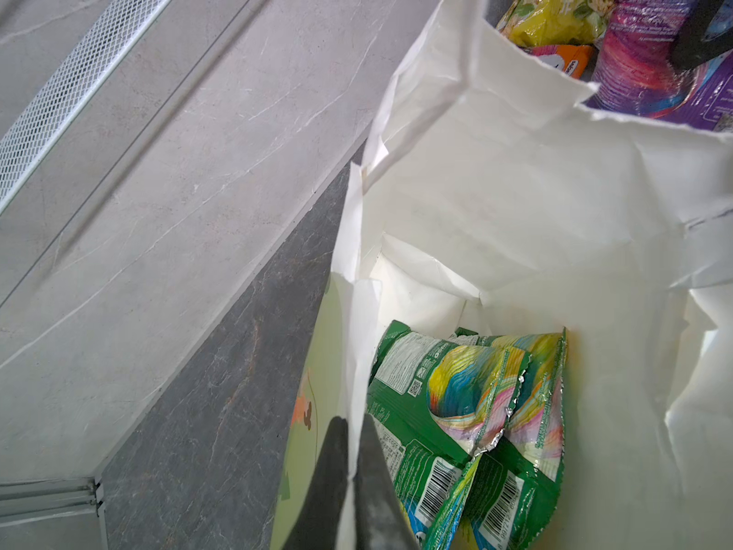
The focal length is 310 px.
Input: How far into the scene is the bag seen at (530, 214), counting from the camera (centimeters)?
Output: 17.4 cm.
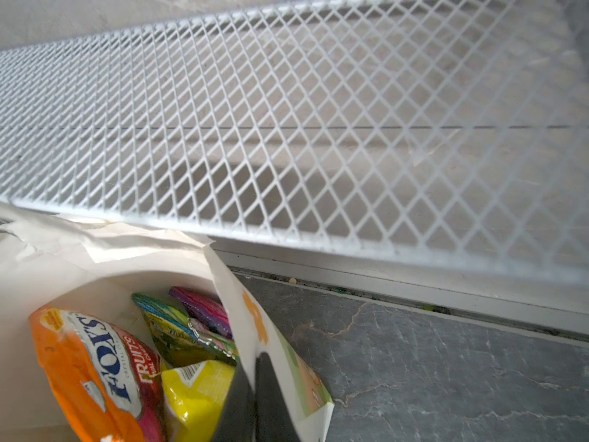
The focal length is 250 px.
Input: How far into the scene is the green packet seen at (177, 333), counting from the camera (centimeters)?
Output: 19.7 cm.
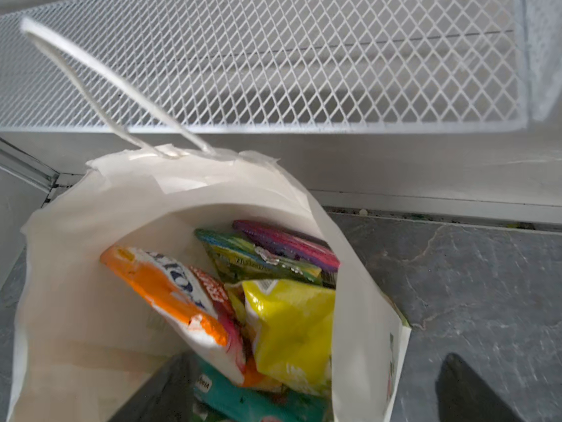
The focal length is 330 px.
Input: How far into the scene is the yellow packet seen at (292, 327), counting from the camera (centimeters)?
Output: 23.5 cm.
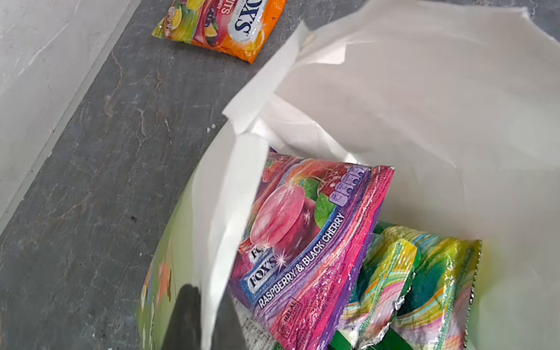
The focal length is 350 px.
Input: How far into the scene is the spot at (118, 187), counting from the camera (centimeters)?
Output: 41.2 cm.
